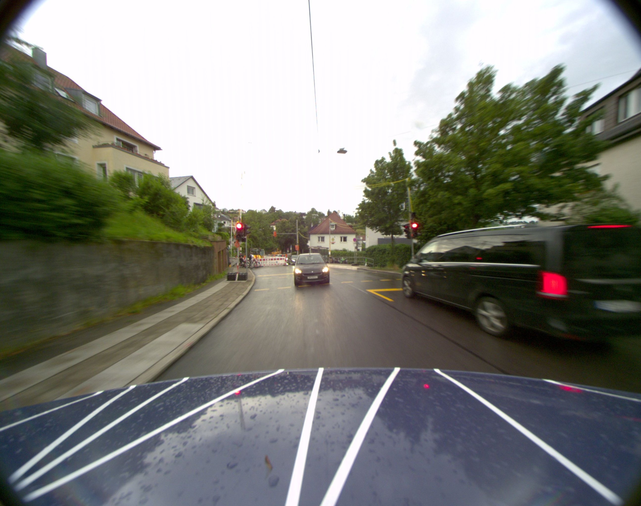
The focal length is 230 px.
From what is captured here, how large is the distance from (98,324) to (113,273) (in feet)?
3.81

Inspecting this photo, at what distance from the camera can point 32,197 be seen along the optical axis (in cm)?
354

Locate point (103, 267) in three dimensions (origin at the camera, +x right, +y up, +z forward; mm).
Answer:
(-4908, -268, 5067)

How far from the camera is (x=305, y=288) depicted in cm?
1012

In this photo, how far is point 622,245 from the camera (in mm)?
2914

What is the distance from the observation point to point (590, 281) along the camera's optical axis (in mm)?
2886

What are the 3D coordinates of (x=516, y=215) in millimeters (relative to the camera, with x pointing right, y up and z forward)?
(8295, 1723, 9582)

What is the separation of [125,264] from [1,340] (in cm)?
269

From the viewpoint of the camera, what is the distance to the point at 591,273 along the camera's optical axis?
9.15 feet

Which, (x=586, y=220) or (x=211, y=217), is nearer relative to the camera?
(x=586, y=220)

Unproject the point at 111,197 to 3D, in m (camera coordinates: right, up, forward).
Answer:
(-4.30, 1.19, 4.60)

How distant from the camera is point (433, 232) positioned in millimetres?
17665

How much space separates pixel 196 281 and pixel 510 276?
10578 millimetres

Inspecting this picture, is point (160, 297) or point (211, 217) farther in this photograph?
point (211, 217)

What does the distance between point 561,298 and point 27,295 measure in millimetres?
7844

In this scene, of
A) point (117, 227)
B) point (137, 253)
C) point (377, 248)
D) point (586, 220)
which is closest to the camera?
point (137, 253)

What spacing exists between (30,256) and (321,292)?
24.0 feet

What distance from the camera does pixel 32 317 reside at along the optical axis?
3657mm

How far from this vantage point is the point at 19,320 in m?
3.48

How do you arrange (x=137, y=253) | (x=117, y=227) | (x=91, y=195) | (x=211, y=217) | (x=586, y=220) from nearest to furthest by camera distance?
1. (x=91, y=195)
2. (x=137, y=253)
3. (x=117, y=227)
4. (x=586, y=220)
5. (x=211, y=217)

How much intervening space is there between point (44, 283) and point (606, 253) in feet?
27.8

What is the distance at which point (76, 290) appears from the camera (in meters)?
4.41
